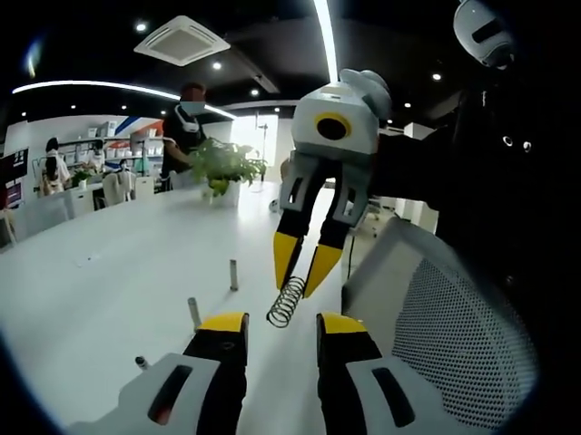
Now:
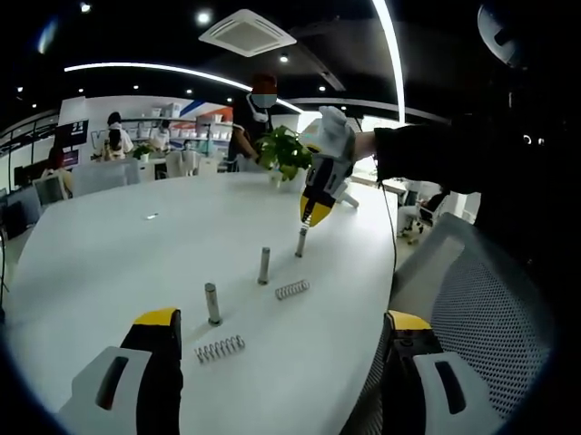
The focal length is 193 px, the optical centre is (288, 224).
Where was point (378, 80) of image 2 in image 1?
[311, 79]
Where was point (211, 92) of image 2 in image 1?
[145, 106]
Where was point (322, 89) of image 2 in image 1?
[255, 92]
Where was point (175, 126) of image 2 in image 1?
[111, 146]
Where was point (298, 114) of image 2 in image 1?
[231, 121]
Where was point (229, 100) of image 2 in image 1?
[163, 112]
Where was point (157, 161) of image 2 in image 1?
[95, 187]
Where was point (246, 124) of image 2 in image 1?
[176, 136]
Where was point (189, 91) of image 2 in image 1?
[124, 107]
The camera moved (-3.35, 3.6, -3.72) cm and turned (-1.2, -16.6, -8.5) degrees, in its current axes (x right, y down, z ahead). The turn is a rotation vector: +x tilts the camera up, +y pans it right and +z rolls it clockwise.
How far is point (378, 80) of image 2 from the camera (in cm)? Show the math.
In image 1: (311, 79)
Lens distortion: too large to triangulate
Estimated depth ≈ 287.1 cm
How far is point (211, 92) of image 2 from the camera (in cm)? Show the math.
In image 1: (145, 106)
Lens distortion: too large to triangulate
Estimated depth ≈ 373.0 cm
